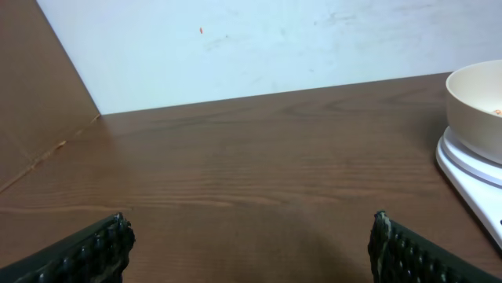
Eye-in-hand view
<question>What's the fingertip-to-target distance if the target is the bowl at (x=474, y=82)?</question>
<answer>It measures 377mm.</answer>
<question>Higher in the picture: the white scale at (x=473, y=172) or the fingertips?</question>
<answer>In the picture, the white scale at (x=473, y=172) appears higher than the fingertips.</answer>
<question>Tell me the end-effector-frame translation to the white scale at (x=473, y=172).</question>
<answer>Move 231mm right, 73mm down and 153mm forward.</answer>
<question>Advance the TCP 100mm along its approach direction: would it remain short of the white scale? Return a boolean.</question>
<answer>True</answer>
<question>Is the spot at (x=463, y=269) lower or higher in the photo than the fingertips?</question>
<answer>The spot at (x=463, y=269) is lower in the photo.</answer>
